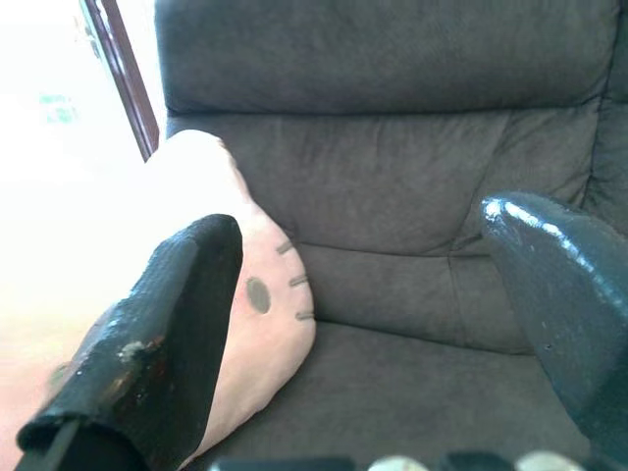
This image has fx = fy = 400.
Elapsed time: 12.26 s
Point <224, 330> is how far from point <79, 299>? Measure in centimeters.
30.2
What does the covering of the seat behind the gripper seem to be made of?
It seems to be made of a soft, suede-like fabric.
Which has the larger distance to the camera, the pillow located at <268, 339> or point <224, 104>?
point <224, 104>
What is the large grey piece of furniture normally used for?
It is normally used for sitting on.
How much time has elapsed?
12.26 s
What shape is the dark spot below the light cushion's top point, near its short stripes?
Oval
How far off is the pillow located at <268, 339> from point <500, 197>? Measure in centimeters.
37.9
